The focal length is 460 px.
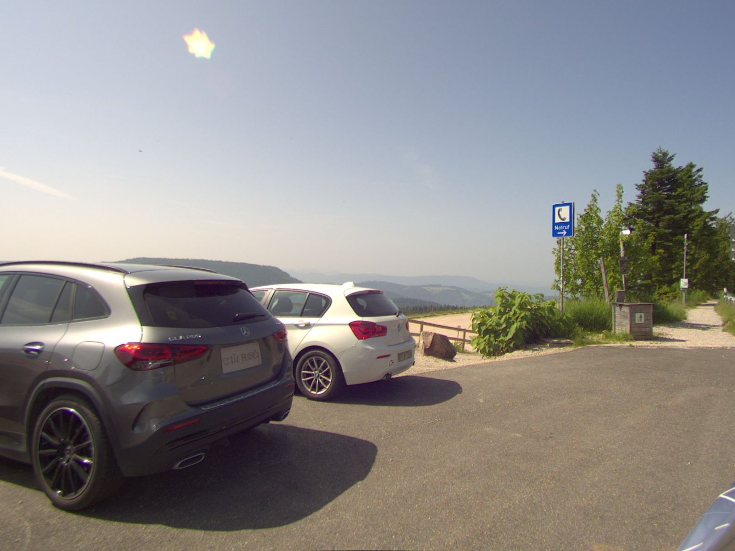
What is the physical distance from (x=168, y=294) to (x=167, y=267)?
23.3 inches

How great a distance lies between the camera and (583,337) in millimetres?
10726

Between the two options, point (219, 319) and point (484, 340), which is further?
point (484, 340)

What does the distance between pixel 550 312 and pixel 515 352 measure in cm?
182

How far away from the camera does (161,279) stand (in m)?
3.33

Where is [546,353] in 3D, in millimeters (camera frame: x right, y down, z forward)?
(3787, 1579, 9629)

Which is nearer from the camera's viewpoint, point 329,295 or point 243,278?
point 243,278

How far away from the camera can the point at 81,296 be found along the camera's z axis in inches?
126

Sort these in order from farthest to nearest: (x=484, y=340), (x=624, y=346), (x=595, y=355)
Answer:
(x=484, y=340) > (x=624, y=346) > (x=595, y=355)

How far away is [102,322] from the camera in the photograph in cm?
302

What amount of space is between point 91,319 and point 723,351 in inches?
436

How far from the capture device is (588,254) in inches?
668

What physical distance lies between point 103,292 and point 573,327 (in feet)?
39.1

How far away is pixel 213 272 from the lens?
12.8ft

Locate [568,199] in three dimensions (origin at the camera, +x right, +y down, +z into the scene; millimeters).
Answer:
(5459, -1980, 12353)

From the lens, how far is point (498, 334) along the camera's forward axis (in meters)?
11.4

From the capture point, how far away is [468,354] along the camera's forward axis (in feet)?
59.5

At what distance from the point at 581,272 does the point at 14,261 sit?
16.7 metres

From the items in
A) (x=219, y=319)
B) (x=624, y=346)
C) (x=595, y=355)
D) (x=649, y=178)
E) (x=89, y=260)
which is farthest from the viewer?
(x=649, y=178)

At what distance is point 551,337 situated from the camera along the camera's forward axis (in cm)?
1131

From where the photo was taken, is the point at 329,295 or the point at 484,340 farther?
the point at 484,340

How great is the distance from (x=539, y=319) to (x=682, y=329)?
5.77 m

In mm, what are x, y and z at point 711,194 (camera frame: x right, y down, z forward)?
(38553, -8669, 50941)
